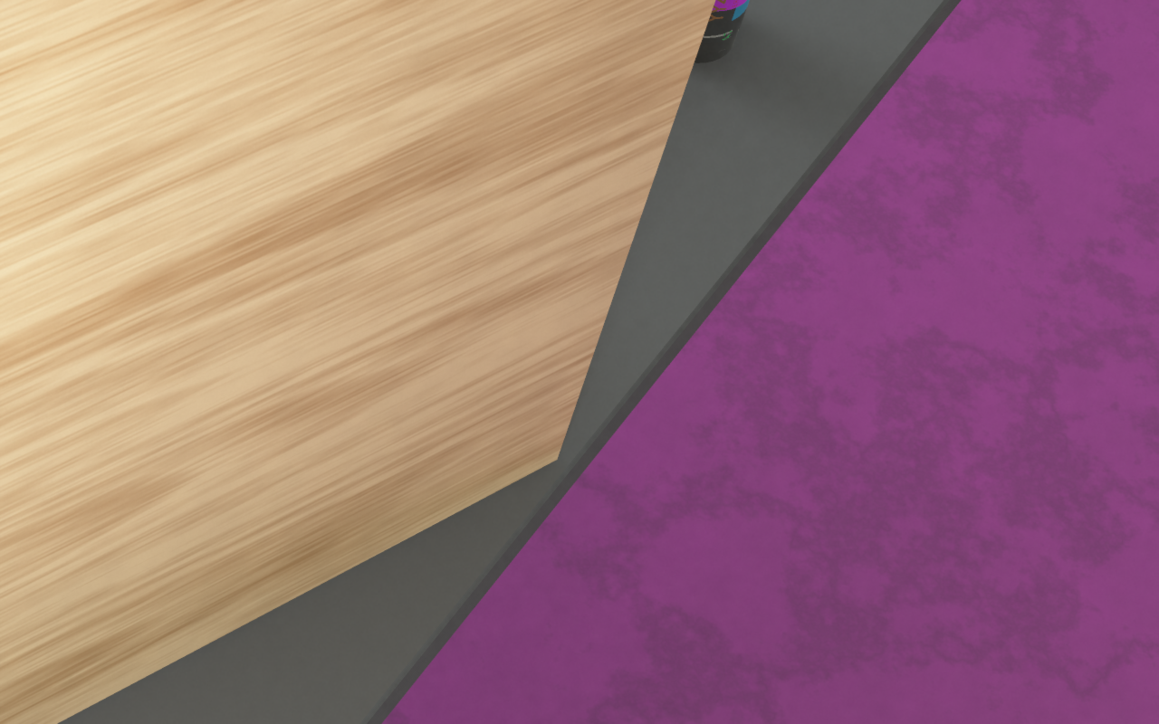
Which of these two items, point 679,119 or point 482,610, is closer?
point 679,119

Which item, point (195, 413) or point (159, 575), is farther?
point (159, 575)

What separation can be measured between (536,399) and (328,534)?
0.113 metres

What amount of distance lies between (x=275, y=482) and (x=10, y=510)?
0.510 ft

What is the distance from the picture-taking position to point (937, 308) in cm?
250.4

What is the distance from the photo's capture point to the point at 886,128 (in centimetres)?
260.5

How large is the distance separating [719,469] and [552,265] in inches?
38.82

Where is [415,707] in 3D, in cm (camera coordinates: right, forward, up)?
(-10.8, 220.0, -22.6)

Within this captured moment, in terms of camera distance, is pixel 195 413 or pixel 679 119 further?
pixel 679 119

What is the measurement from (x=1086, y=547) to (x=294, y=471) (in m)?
1.122

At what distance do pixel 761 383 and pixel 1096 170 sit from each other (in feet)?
1.234

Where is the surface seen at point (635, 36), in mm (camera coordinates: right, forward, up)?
(21, 1292, 125)

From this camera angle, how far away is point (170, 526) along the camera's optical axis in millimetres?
1348

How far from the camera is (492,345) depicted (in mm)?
1417

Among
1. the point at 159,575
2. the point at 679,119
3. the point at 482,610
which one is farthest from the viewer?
the point at 482,610

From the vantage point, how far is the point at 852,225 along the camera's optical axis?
2.536 m

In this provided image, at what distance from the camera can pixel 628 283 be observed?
1.629 metres

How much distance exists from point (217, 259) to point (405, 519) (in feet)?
1.005

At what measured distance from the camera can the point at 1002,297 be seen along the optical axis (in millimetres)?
2524

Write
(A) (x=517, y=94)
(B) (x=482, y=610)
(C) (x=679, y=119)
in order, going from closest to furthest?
1. (A) (x=517, y=94)
2. (C) (x=679, y=119)
3. (B) (x=482, y=610)

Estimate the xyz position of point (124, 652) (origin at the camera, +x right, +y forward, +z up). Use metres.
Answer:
(-0.191, 1.407, -0.122)

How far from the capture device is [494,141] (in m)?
1.282

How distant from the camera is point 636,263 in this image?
163.8 cm
